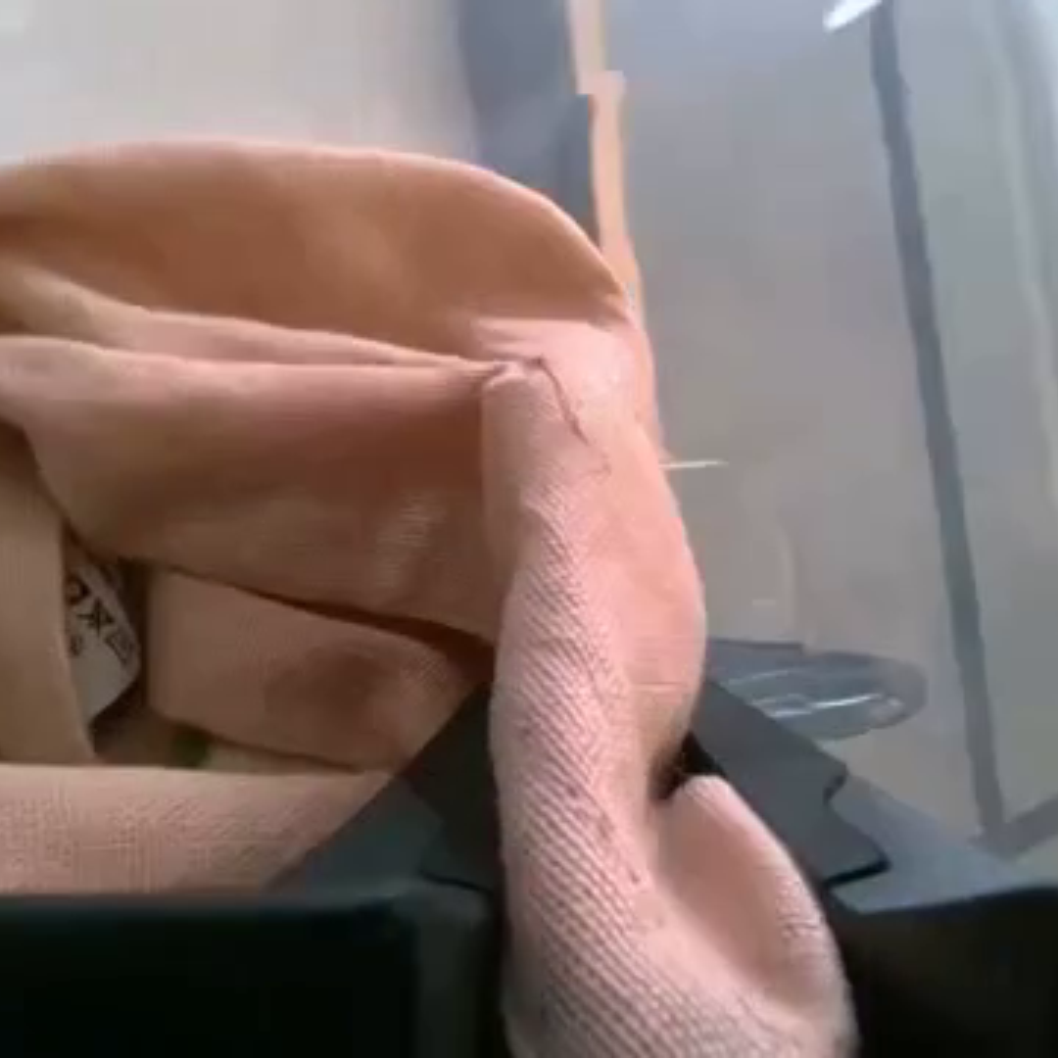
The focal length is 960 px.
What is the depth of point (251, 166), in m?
0.10
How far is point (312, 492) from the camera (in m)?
0.10
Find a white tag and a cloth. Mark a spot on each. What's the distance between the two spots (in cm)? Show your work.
White tag: pixel (104, 645), depth ≈ 10.3 cm
Cloth: pixel (263, 365), depth ≈ 9.8 cm
Difference across the image ≈ 3.5 cm
Depth difference = 10.3 − 9.8 = 0.5 cm
Total distance = √(difference across the image² + depth difference²) = √(3.5² + 0.5²) = 3.5 cm
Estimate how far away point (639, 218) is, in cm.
27.5
